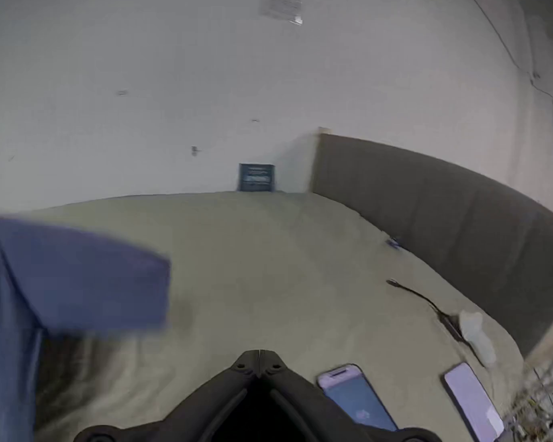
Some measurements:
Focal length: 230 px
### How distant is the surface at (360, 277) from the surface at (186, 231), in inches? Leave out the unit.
18

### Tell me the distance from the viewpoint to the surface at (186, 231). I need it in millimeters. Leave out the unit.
585

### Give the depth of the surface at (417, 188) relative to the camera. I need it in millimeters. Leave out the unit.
576

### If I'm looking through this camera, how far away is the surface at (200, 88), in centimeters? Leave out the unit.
87

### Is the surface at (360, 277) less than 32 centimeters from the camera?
nope

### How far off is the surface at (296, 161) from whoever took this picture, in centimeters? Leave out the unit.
117

